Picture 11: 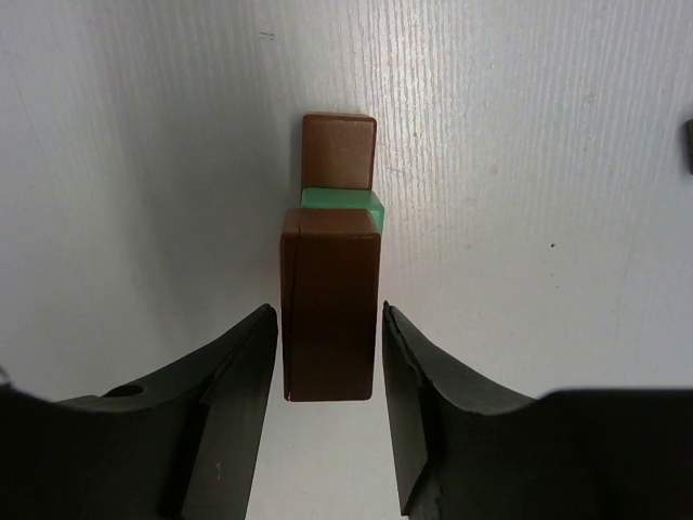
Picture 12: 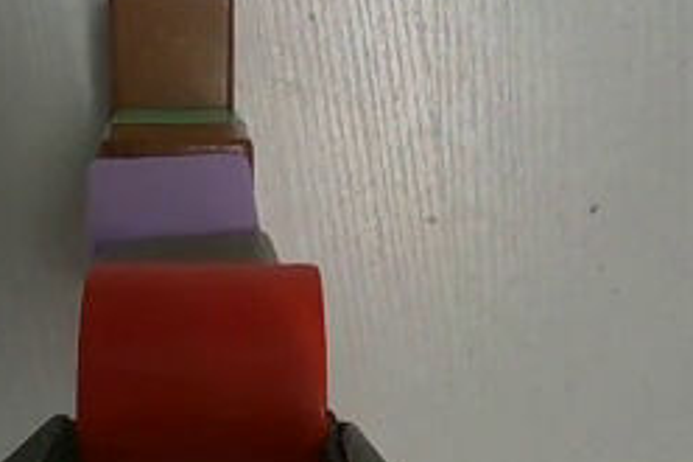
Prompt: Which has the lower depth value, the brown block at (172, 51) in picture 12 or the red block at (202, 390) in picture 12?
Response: The red block.

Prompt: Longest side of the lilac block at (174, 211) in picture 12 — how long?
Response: 3.0 centimeters.

